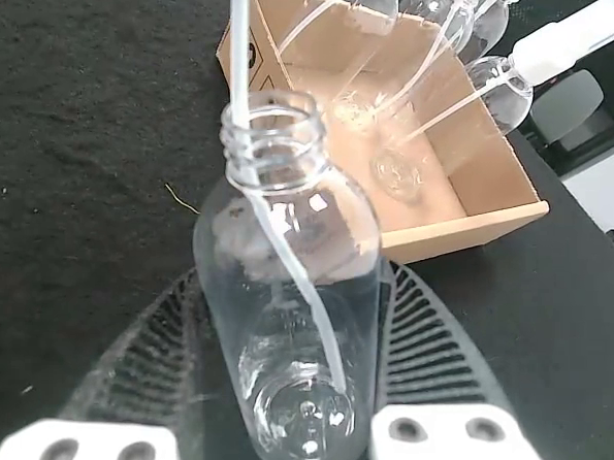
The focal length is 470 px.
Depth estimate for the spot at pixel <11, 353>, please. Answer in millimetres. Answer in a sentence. In camera coordinates, the spot at pixel <11, 353> has a depth of 166 mm.
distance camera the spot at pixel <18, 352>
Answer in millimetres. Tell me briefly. The spot at pixel <18, 352> sits 167 mm from the camera.
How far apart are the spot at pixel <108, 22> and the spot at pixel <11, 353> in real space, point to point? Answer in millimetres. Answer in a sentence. The real-world distance between the spot at pixel <108, 22> and the spot at pixel <11, 353> is approximately 180 mm.
